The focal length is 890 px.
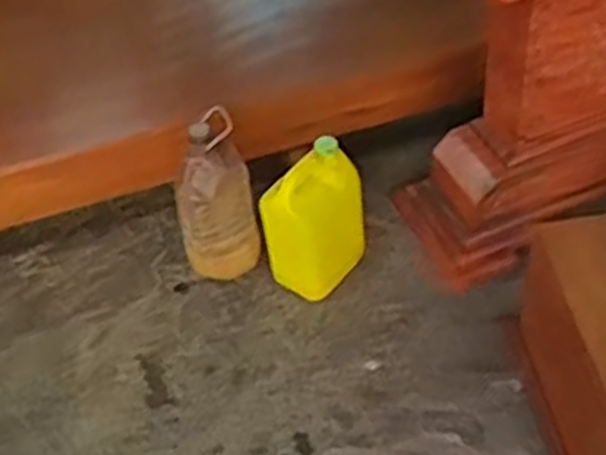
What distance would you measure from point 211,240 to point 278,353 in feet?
0.85

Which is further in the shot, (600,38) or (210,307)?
(210,307)

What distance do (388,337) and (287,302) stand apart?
218 mm

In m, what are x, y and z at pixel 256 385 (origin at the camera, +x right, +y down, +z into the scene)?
(-0.085, 0.294, 1.662)

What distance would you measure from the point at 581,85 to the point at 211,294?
0.83 metres

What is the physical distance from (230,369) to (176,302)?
0.713 ft

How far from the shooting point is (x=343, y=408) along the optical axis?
63.92 inches

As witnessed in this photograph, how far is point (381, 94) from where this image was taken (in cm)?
190.4

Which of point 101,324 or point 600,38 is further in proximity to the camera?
point 101,324

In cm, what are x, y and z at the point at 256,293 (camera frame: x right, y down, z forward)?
(-9.4, 13.5, 183.4)

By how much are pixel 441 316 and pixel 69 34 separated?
1103 mm

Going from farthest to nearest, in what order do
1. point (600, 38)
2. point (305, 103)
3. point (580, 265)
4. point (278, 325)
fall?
point (305, 103) → point (278, 325) → point (600, 38) → point (580, 265)

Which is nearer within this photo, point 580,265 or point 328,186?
point 580,265

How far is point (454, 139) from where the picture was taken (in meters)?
1.83

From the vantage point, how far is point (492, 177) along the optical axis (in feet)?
5.80

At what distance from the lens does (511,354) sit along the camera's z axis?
1.68 metres

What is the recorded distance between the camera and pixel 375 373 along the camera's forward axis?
167.3 centimetres

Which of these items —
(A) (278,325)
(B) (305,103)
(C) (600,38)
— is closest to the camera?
(C) (600,38)

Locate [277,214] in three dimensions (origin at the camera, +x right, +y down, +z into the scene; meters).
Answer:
(-0.047, -0.024, 1.642)

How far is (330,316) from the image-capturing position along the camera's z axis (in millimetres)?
1788

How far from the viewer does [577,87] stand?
1.64m

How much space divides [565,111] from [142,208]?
955mm

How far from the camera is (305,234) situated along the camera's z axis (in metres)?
1.64
